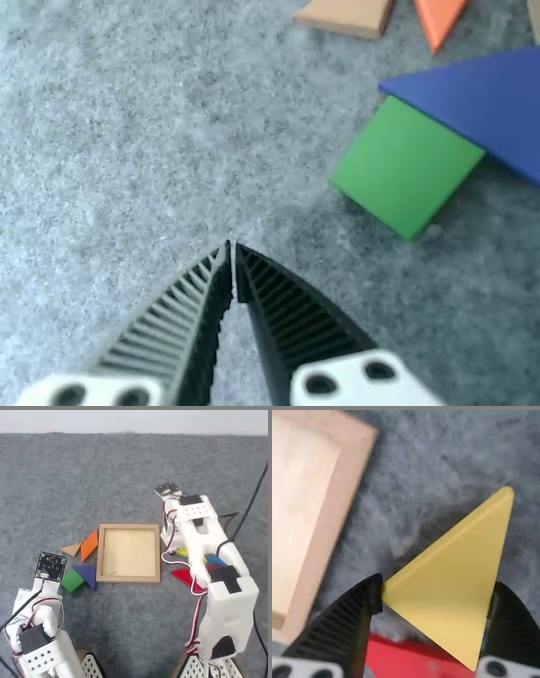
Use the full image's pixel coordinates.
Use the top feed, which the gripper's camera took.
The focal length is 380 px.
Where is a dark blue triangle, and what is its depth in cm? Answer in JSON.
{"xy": [481, 101], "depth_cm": 11.9}
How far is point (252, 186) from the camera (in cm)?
15.5
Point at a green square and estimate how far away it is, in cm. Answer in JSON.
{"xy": [405, 165], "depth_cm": 12.5}
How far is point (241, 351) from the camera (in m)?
0.15
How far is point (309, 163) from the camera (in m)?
0.15
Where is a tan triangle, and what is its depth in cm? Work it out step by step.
Pixel: (346, 15)
Edge pixels: (293, 19), (387, 19)
Size in pixels = 387 - 293 = 94 px
Physical size ≈ 3.5 cm
Distance = focal length * physical size / size in pixels = 380 * 3.5 / 94 = 14.1 cm
